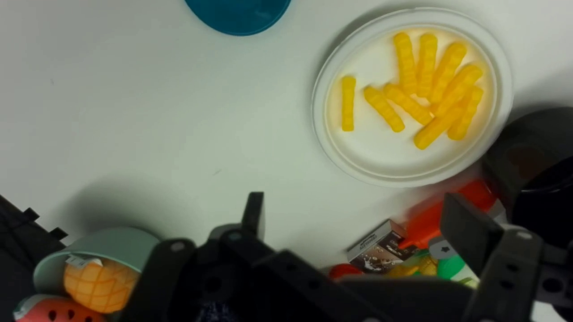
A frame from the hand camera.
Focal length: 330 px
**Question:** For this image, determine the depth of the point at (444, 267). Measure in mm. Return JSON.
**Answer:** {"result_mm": 345}

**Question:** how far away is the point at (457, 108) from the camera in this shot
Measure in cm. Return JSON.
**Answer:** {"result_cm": 31.0}

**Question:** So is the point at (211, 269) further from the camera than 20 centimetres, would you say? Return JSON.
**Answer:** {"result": false}

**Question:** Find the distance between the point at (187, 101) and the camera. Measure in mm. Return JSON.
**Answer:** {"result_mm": 339}

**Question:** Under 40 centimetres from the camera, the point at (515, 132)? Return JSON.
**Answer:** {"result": true}

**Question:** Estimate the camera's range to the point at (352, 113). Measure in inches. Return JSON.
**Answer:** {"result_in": 12.7}

